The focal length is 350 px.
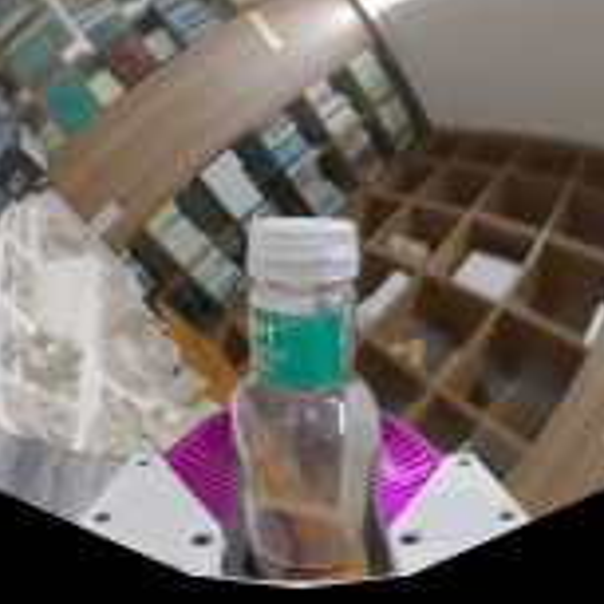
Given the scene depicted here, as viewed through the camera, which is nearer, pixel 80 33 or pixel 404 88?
pixel 80 33

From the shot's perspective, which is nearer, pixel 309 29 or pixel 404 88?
pixel 309 29

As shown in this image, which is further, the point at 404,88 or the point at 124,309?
the point at 404,88

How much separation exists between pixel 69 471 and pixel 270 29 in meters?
2.641

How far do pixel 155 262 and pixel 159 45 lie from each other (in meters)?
1.615

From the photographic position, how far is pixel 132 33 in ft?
4.944

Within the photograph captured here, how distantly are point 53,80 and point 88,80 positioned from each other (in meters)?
0.267

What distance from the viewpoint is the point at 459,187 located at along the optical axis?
2.376 meters

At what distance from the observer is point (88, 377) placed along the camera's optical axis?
54.3 cm

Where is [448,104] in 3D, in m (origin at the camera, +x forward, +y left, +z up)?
(2.491, -1.307, 1.721)

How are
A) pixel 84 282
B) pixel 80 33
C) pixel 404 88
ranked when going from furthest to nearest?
pixel 404 88
pixel 80 33
pixel 84 282

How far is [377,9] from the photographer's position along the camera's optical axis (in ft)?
6.743

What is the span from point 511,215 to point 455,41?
1420mm

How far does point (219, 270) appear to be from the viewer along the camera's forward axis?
7.977ft

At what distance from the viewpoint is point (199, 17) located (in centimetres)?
163.9

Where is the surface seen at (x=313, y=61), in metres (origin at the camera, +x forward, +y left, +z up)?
(2.114, -0.091, 1.780)

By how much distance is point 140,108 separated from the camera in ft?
5.696

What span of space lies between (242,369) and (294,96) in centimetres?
193.0

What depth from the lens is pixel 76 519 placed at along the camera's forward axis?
0.266m

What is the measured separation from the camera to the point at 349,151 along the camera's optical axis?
2548 mm

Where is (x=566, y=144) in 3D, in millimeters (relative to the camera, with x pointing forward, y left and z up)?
(1690, -1893, 1070)

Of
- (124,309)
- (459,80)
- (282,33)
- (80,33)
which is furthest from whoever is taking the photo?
(459,80)

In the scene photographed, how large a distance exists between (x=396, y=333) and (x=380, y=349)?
5.25 inches
